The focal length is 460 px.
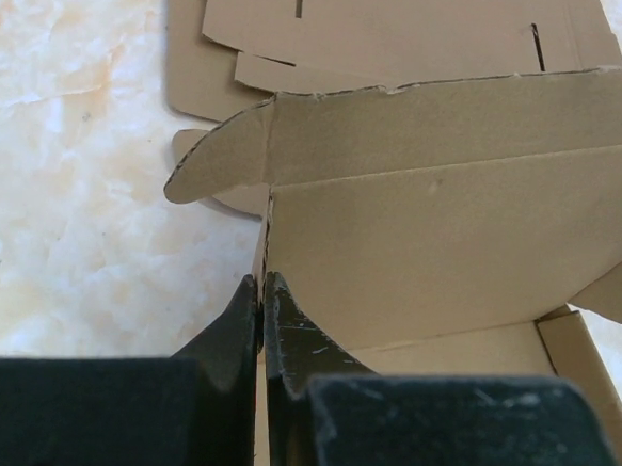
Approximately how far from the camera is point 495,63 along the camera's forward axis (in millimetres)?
361

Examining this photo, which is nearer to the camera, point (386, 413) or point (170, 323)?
point (386, 413)

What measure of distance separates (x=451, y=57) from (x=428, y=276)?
0.709ft

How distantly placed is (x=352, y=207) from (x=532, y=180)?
0.065m

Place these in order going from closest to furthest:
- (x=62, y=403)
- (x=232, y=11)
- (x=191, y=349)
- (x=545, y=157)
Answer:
(x=62, y=403) → (x=191, y=349) → (x=545, y=157) → (x=232, y=11)

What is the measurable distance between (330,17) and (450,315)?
0.222 metres

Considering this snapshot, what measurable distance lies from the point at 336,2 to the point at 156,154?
17.9cm

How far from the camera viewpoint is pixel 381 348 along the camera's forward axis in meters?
0.267

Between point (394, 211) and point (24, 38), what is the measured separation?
0.883 ft

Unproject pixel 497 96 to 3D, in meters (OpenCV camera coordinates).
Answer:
(0.050, -0.037, 0.129)

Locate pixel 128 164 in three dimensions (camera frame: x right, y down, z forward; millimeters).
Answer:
(-110, -41, 267)

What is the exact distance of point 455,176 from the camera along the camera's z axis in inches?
5.94

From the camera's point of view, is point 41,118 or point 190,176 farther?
point 41,118

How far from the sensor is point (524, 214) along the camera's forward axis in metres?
0.182

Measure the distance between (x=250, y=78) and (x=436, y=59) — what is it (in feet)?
0.474

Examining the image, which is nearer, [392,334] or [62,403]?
[62,403]

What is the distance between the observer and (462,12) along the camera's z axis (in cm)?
37.1

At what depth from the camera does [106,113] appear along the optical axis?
0.274 m

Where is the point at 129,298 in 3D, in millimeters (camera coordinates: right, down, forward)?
(-99, 36, 244)

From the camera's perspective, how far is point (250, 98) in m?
0.299

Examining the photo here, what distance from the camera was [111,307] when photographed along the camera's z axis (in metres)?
0.240

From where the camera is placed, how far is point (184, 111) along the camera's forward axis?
283 millimetres

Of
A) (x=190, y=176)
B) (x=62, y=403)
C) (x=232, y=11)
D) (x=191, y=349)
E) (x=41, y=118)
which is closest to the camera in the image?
(x=62, y=403)
